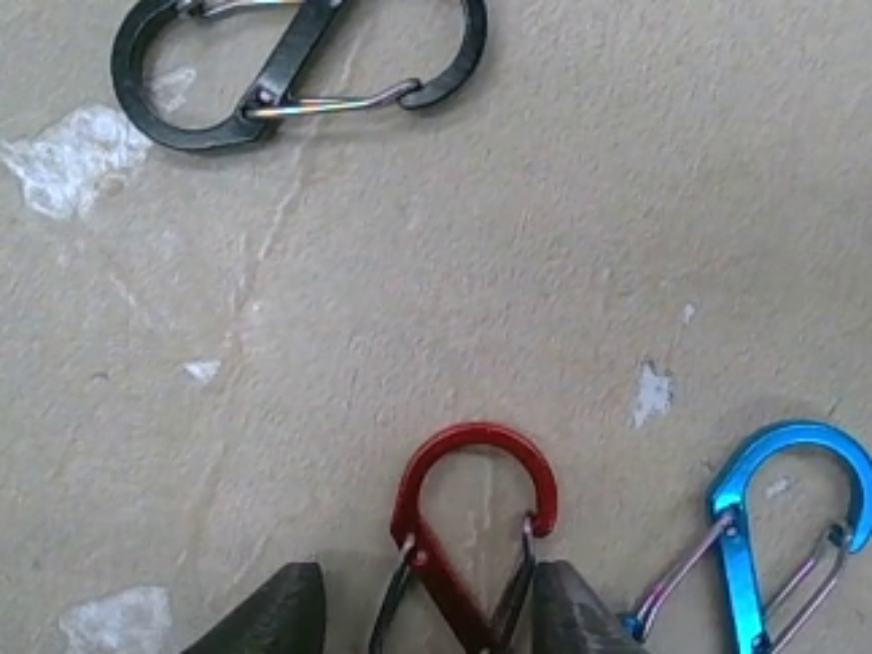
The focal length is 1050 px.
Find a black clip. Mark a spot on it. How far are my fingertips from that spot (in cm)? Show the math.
Where the fingertips would meet: at (426, 586), depth ~ 14.8 cm
Black clip: at (270, 98), depth ~ 14.1 cm
Forward = object depth - fingertip depth = 14.1 - 14.8 = -0.7 cm
Right of the fingertips ~ -2.1 cm
Down from the fingertips ~ -6.7 cm
Distance = sqrt(forward**2 + right**2 + down**2) = sqrt((-0.7)**2 + (-2.1)**2 + (-6.7)**2) = 7.1 cm
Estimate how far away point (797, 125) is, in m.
0.146
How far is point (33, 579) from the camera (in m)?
0.153
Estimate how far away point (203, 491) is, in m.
0.151
